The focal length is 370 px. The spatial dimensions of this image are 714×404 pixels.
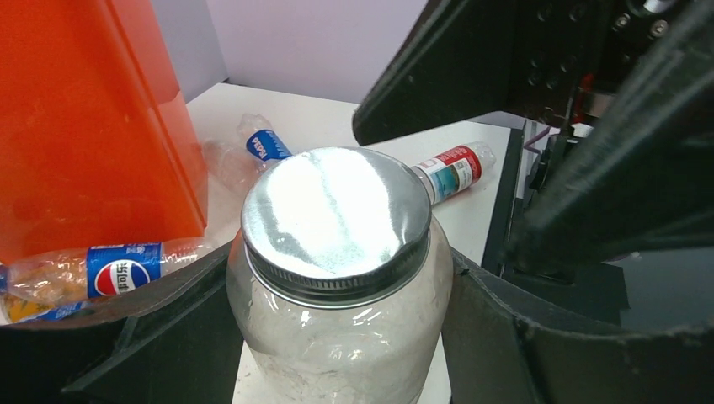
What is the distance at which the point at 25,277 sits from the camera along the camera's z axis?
0.373 metres

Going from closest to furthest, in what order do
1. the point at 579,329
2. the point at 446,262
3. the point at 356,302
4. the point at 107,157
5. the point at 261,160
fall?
1. the point at 579,329
2. the point at 356,302
3. the point at 446,262
4. the point at 107,157
5. the point at 261,160

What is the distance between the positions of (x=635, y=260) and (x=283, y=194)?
520 millimetres

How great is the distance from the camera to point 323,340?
0.091 meters

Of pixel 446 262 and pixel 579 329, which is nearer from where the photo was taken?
pixel 579 329

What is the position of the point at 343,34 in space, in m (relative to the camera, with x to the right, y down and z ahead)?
(-0.025, -0.360, 0.758)

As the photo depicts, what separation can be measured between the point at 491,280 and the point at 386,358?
0.115 ft

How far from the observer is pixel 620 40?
0.133 meters

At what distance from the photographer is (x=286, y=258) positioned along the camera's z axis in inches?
3.37

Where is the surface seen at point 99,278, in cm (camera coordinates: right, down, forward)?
(-27.6, 7.7, 39.0)

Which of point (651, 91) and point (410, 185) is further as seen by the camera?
point (410, 185)

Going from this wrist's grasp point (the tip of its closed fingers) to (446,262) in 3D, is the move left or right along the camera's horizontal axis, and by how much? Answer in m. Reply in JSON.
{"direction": "right", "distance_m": 0.033}

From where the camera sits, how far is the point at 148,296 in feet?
0.279

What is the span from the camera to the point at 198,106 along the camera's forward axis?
81.8 centimetres

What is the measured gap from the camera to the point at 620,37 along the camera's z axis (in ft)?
0.434

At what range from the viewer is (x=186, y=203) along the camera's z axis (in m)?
0.471

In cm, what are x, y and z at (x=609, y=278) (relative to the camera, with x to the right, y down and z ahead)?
(30.9, 8.7, 43.8)

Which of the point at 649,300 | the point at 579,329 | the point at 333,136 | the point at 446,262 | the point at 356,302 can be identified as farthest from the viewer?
the point at 333,136

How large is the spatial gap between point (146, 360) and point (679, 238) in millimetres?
118

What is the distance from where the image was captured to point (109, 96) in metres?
0.336

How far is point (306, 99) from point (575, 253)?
79.6 cm

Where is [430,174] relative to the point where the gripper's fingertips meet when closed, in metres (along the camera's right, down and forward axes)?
(0.110, -0.061, 0.357)

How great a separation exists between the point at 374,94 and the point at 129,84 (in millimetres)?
308

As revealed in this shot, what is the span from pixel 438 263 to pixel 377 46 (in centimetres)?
73.0

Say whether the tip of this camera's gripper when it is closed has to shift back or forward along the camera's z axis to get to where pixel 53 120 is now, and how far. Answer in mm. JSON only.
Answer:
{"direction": "forward", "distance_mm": 184}

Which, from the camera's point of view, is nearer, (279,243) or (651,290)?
(279,243)

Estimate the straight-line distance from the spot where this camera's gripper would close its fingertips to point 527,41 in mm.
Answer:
116
